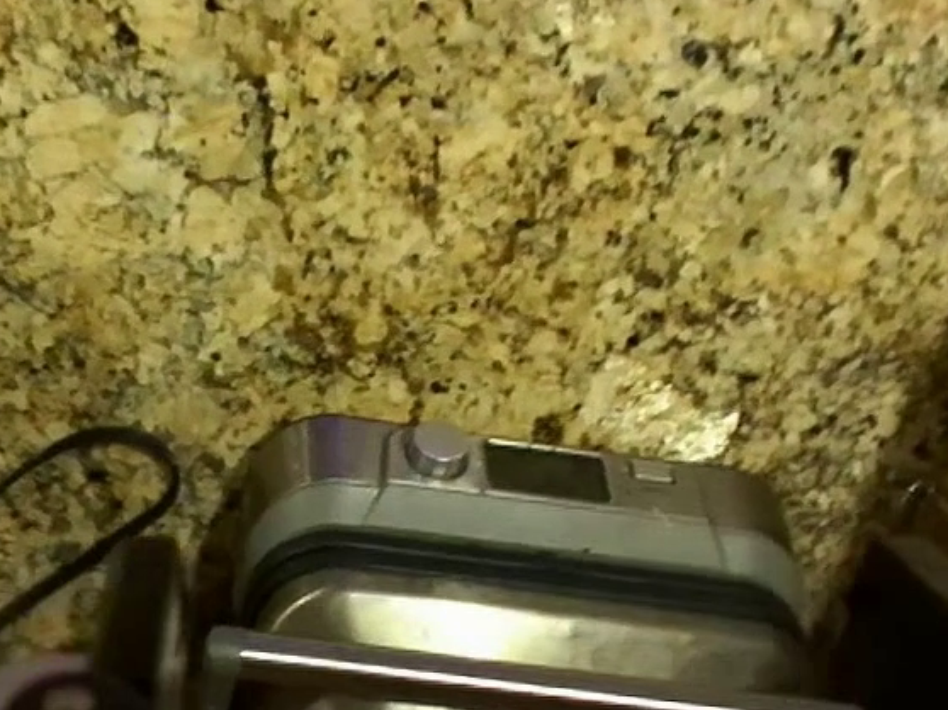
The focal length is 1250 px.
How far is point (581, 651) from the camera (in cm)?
58.6
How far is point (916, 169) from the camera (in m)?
0.619
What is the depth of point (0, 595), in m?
0.721
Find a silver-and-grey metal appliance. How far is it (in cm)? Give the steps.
Pixel: (439, 593)
Edges: (235, 608), (809, 695)
Size in the image = sqrt((809 - 235)^2 + (695 - 608)^2) = 581 px
True size: about 27.9 cm
Depth = focal length * true size / size in the image = 1250 * 27.9 / 581 = 60.0 cm
